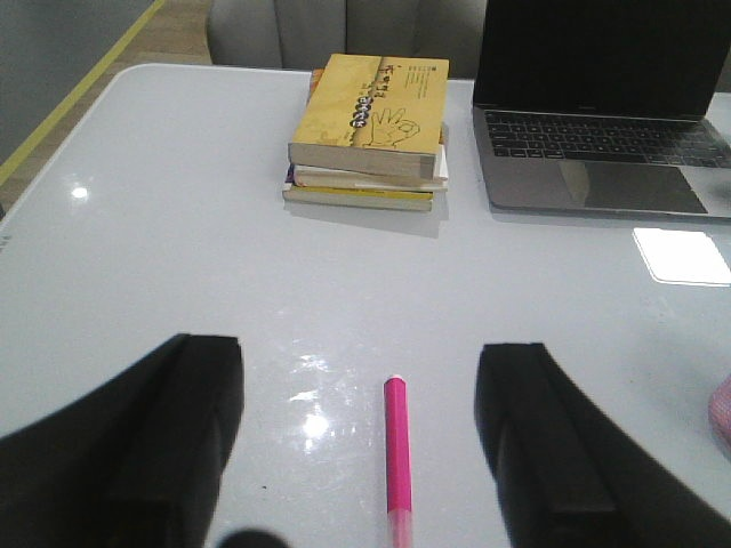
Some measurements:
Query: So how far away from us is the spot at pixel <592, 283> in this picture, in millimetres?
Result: roughly 508 mm
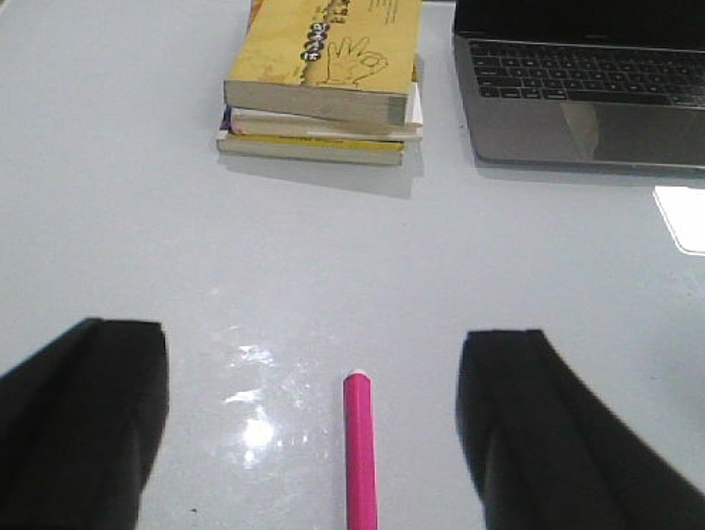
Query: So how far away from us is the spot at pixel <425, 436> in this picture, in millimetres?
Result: roughly 405 mm
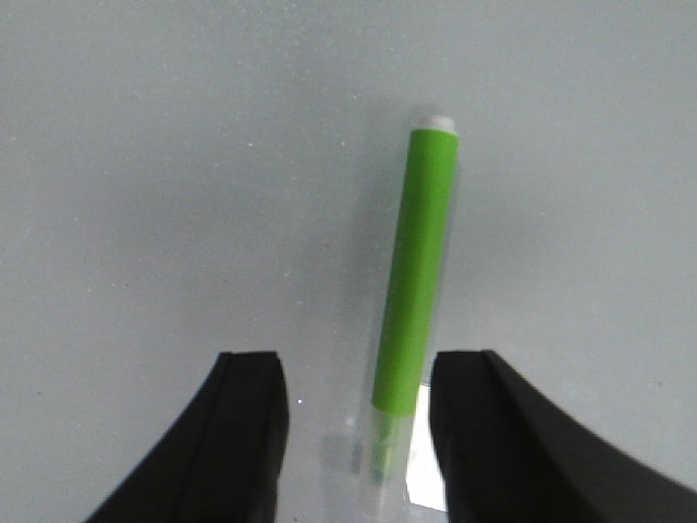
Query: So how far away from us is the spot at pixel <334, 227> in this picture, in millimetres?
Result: roughly 183 mm
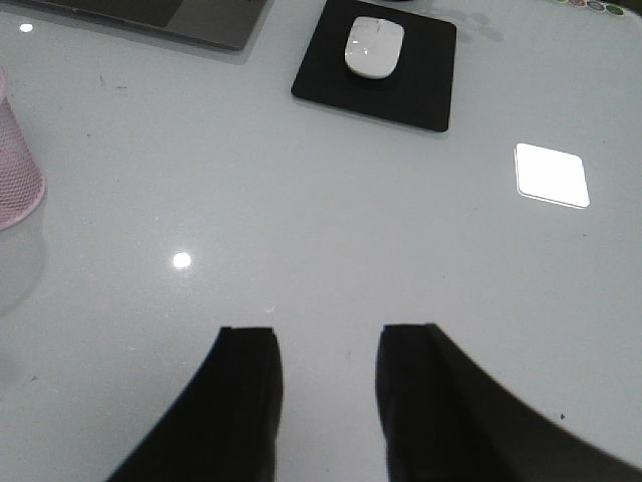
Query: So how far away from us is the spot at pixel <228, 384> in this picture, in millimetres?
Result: roughly 85 mm
